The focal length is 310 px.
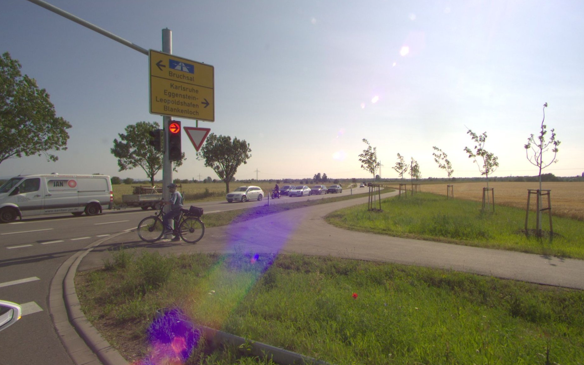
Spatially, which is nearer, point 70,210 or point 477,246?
point 477,246

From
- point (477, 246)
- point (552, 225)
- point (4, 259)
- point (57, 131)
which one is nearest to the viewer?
point (4, 259)

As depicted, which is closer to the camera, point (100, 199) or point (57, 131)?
point (100, 199)

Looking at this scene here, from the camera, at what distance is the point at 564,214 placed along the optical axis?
746 inches

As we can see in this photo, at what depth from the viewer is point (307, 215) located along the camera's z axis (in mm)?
18345

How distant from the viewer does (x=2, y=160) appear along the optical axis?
26738 millimetres

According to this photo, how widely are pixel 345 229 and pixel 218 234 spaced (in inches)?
207

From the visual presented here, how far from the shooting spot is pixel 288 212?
1978cm

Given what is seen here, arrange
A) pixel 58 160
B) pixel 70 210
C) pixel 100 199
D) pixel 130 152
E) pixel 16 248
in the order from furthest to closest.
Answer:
pixel 130 152 > pixel 58 160 > pixel 100 199 > pixel 70 210 > pixel 16 248

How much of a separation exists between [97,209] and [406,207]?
70.7ft

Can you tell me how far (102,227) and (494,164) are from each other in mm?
23695

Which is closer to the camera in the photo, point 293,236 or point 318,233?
point 293,236

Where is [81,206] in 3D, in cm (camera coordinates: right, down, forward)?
(-1169, 129, 1722)

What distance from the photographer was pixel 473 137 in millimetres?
21935

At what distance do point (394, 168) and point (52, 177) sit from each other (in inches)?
1151

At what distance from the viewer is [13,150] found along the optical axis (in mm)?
26542

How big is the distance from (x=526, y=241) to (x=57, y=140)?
32.9m

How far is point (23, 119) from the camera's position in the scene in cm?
2519

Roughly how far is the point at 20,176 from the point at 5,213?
6.52 ft

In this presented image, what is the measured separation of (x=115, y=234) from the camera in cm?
1004

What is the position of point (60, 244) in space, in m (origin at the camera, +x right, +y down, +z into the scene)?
(-6.20, 1.60, 8.30)

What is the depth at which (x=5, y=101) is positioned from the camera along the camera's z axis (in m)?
24.1

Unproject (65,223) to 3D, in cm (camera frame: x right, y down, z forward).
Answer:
(-971, 171, 1330)
